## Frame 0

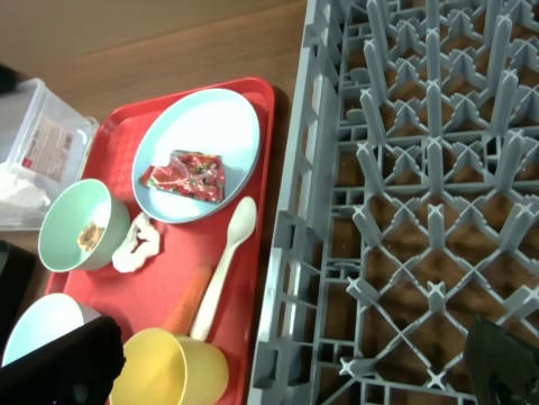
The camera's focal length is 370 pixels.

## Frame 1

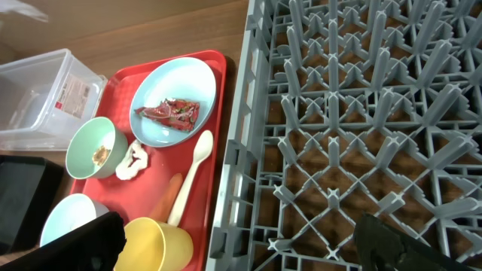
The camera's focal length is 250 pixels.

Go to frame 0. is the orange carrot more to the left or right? left
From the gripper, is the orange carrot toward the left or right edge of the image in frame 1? left
